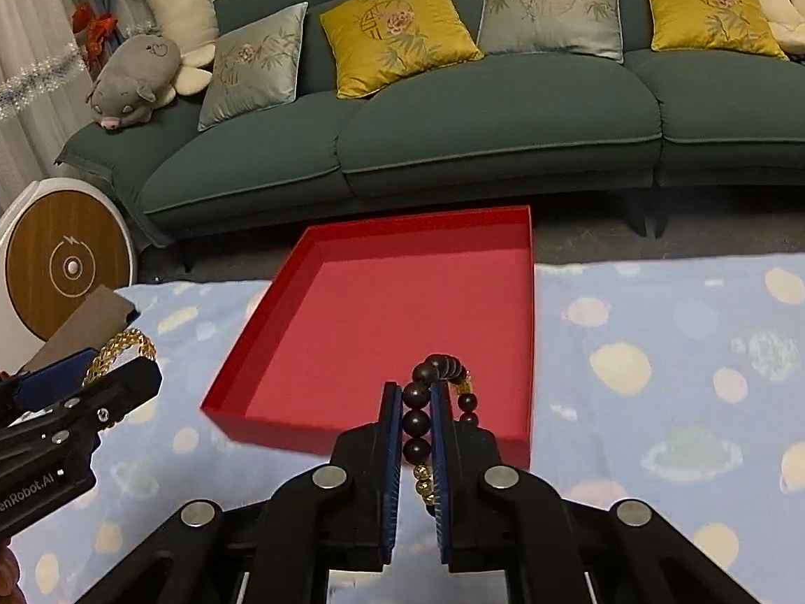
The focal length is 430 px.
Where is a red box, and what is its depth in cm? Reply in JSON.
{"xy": [373, 296], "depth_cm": 42.2}
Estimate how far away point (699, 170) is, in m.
0.763
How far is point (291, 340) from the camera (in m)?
0.402
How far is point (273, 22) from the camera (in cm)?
121.0
